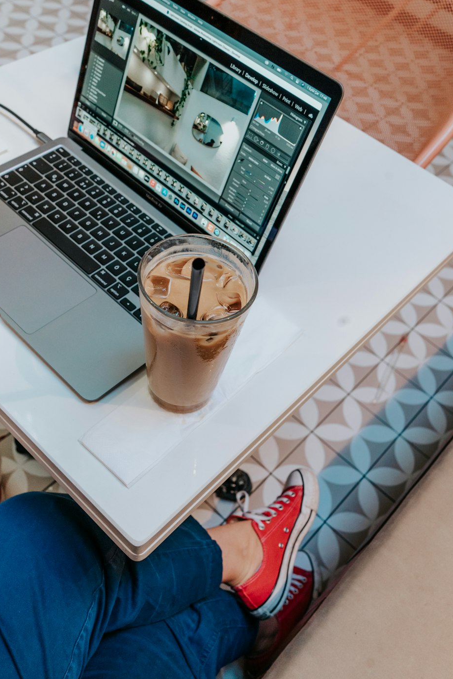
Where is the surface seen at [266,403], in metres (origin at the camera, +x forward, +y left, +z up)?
(0.62, -0.05, -0.07)

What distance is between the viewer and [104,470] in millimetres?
549

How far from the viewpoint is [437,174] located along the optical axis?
78.3 inches

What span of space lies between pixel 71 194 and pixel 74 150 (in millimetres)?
91

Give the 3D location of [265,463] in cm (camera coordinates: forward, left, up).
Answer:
(131, -9, -30)

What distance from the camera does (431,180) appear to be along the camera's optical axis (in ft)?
2.91

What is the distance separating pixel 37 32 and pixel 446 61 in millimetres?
1778

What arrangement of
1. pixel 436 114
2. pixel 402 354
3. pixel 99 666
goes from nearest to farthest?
pixel 99 666 < pixel 436 114 < pixel 402 354

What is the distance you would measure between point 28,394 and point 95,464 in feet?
0.37

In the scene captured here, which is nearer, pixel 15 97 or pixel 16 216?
pixel 16 216

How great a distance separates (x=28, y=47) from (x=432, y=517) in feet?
7.27

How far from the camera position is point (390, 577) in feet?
2.68

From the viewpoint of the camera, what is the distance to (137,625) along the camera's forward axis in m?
0.75

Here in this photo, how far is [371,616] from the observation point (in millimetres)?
781

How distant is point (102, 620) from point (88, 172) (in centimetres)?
61

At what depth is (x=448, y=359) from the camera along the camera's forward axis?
1552 millimetres

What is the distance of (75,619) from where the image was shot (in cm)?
64

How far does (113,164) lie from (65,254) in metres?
0.17

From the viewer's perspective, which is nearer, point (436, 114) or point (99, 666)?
point (99, 666)

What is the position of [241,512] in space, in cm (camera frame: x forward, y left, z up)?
(115, -3, -37)

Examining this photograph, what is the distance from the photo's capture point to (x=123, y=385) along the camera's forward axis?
613mm

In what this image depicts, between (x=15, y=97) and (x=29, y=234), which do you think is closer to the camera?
(x=29, y=234)

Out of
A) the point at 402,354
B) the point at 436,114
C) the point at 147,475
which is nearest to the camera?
the point at 147,475
